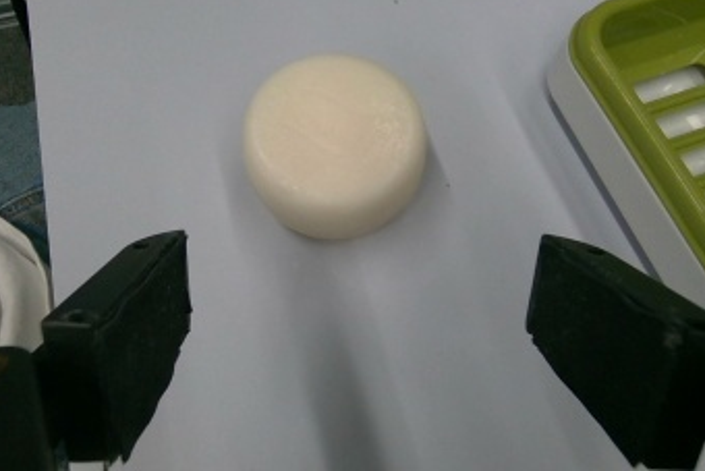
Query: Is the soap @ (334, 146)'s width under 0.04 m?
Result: no
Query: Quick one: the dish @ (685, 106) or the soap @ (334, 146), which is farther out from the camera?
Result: dish
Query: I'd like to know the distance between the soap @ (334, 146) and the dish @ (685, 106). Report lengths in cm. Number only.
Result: 15.2
